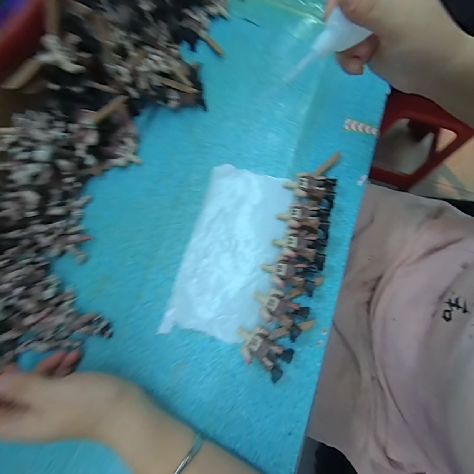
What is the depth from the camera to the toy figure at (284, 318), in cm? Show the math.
Edges: (260, 294), (292, 342)
True size parallel to the image plane ≈ 6.1 cm
Size in pixels = √((292 − 260)² + (342 − 294)²) = 58 px
Focal length ≈ 250 px
Depth = focal length × true size ÷ size in pixels = 250 × 6.1 ÷ 58 = 26.3 cm
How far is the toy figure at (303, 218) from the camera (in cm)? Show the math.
Edges: (277, 215), (328, 230)
True size parallel to the image plane ≈ 6.2 cm
Size in pixels = √((328 − 277)² + (230 − 215)²) = 53 px
Depth = focal length × true size ÷ size in pixels = 250 × 6.2 ÷ 53 = 29.2 cm
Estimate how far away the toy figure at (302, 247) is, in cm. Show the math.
Edges: (273, 240), (324, 261)
True size parallel to the image plane ≈ 6.2 cm
Size in pixels = √((324 − 273)² + (261 − 240)²) = 55 px
Depth = focal length × true size ÷ size in pixels = 250 × 6.2 ÷ 55 = 28.2 cm
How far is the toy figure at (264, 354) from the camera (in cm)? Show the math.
Edges: (241, 328), (288, 363)
True size parallel to the image plane ≈ 6.0 cm
Size in pixels = √((288 − 241)² + (363 − 328)²) = 59 px
Depth = focal length × true size ÷ size in pixels = 250 × 6.0 ÷ 59 = 25.4 cm
